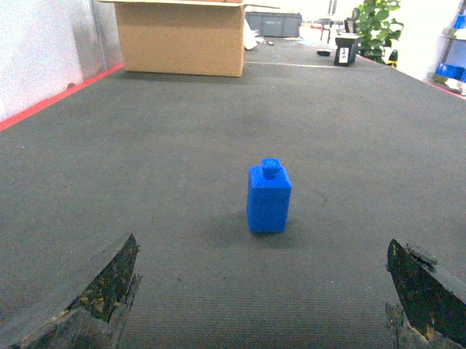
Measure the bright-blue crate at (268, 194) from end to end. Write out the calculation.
Actual size ~ 9.2 cm
Edge pixels: (266, 232), (271, 159)
Apparent size = sqrt((271 - 266)**2 + (232 - 159)**2) = 73 px
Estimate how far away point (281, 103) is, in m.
0.863
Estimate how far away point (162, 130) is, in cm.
64.5
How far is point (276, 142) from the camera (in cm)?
61.2
